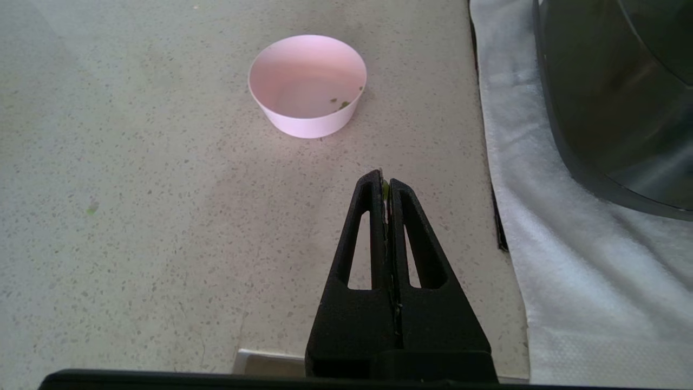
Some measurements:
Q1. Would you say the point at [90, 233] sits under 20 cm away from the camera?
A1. No

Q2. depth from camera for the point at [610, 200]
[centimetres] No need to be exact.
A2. Roughly 31 cm

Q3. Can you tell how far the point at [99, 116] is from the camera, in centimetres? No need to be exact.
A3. Roughly 38 cm

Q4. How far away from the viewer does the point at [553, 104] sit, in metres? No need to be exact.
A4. Roughly 0.30 m

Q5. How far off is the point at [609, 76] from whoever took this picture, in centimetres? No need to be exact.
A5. Roughly 25 cm

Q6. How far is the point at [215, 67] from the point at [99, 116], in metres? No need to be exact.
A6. Roughly 0.14 m

